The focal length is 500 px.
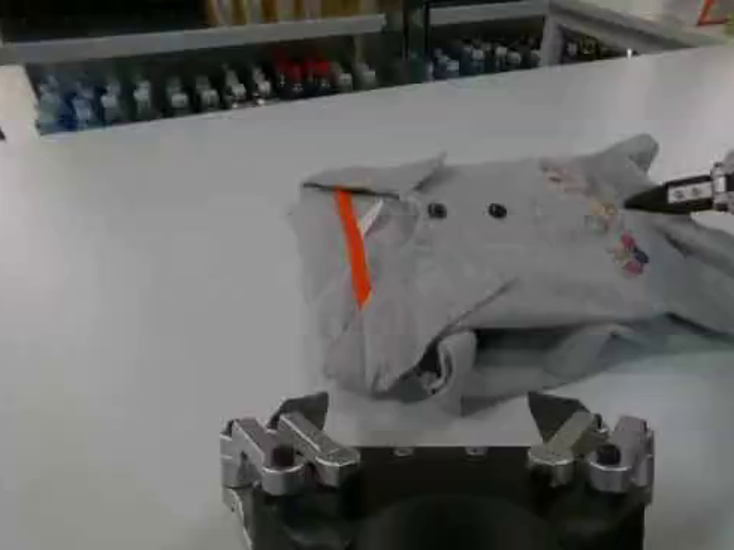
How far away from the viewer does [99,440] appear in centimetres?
24.4

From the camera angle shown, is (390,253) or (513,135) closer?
(390,253)

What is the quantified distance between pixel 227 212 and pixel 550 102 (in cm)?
41.7

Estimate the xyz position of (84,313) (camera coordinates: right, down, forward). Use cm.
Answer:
(-17.5, 2.4, 31.8)

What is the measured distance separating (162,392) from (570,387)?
0.216 m

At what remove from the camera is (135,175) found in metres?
0.461

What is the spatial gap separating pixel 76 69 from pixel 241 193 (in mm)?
1222

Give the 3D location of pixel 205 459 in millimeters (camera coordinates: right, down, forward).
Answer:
(-75, 86, 234)

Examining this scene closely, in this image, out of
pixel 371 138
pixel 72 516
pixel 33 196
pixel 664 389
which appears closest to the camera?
pixel 72 516

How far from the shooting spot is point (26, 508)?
21.9cm

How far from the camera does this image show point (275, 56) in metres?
1.413

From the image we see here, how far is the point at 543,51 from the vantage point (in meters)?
1.339

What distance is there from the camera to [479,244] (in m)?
0.304

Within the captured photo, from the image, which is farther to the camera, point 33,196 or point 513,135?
point 513,135

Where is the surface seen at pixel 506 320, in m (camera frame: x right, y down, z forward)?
(0.074, 0.024, 0.257)

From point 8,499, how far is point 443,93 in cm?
57.2

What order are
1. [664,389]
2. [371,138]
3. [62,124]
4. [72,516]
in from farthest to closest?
[62,124] → [371,138] → [664,389] → [72,516]

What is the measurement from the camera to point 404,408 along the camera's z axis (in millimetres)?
248

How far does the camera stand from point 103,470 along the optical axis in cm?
23.2

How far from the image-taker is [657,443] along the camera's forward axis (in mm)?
227

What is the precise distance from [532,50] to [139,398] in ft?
5.327

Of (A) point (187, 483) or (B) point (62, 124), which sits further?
(B) point (62, 124)

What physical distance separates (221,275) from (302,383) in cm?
11.5
